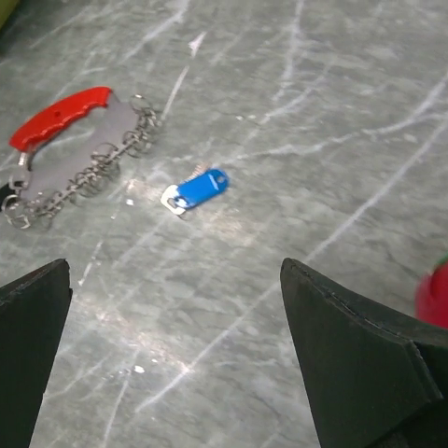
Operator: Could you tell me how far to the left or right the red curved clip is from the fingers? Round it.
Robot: 13 centimetres left
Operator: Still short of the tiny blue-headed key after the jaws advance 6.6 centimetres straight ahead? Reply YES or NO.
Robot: YES
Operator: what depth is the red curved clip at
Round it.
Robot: 37 centimetres
